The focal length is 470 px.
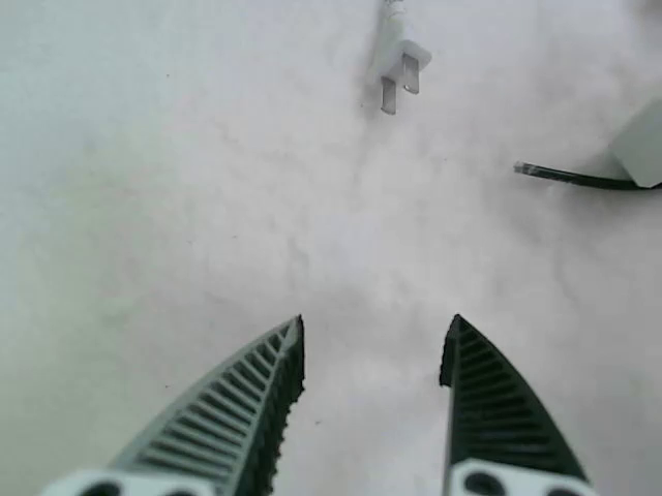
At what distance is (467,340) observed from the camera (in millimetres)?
123

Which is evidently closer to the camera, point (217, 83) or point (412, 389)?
point (412, 389)

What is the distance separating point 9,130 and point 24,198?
0.03 metres

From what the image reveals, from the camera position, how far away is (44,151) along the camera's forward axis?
0.20 m

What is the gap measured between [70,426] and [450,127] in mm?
182

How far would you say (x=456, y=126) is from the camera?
17.2cm

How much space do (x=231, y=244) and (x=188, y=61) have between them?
0.08 meters

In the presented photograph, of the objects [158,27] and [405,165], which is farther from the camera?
[158,27]

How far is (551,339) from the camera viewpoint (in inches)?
6.09

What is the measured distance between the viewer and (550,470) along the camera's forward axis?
0.08 m

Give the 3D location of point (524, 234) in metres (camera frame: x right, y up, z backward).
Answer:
(0.066, 0.005, -0.161)

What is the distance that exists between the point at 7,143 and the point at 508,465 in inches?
9.03

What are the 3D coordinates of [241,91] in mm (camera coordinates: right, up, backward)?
(-37, 64, -189)

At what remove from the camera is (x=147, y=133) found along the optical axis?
19.4 centimetres

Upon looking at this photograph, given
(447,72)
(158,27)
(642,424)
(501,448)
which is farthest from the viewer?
(158,27)

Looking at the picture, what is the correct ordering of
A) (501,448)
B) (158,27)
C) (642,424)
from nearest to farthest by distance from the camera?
(501,448), (642,424), (158,27)

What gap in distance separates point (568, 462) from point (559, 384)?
0.08 meters

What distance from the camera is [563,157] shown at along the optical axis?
163 millimetres

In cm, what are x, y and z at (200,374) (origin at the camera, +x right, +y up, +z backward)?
(-4.9, -4.7, -17.3)

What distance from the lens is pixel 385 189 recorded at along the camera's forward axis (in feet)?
0.57

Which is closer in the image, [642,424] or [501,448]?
[501,448]

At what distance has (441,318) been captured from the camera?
16.2 centimetres

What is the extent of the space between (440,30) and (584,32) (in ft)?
0.17
